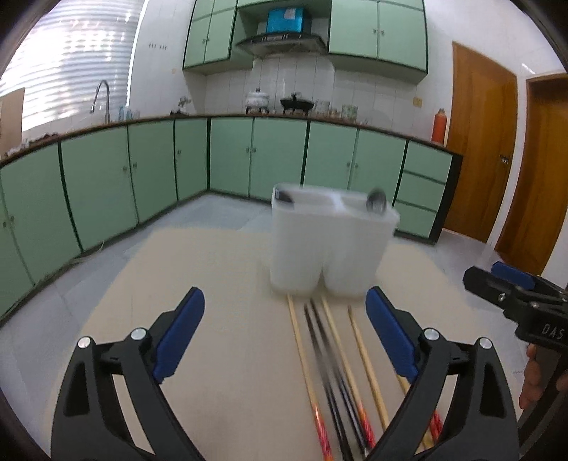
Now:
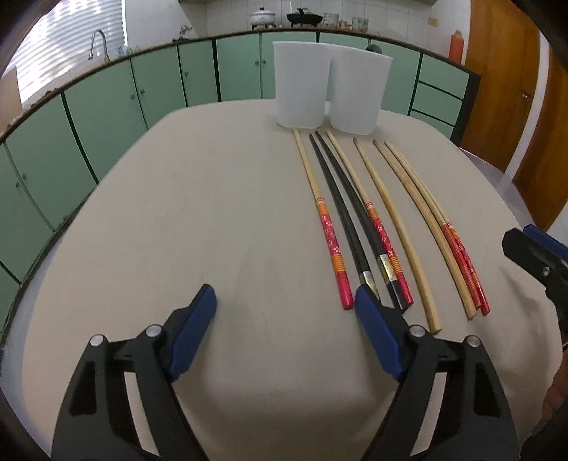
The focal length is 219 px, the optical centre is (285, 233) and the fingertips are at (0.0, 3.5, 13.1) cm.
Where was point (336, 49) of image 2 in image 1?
[339, 216]
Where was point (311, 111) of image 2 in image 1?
[306, 274]
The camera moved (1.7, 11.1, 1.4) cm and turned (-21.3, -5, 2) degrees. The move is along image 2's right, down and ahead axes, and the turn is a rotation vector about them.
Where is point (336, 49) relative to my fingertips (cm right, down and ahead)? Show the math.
Match in image 1: (339, 216)
Lens distortion: too large to triangulate
Depth by eye ≈ 17.7 cm
Right of the camera ≈ 5.7 cm
Down from the camera ≈ -20.7 cm
Offset = (right, down, depth) - fingertips = (5.7, -20.7, 17.7) - (0.0, 3.5, 13.1) = (5.7, -24.2, 4.6) cm
Between the fingers? no
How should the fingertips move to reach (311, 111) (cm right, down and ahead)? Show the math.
Match in image 1: (306, 274)
Lens distortion: too large to triangulate
Depth by eye ≈ 24.8 cm
Right of the camera ≈ 3.3 cm
Down from the camera ≈ -15.6 cm
Offset = (right, down, depth) - fingertips = (3.3, -15.6, 24.8) - (0.0, 3.5, 13.1) = (3.3, -19.1, 11.7) cm
Between the fingers? no
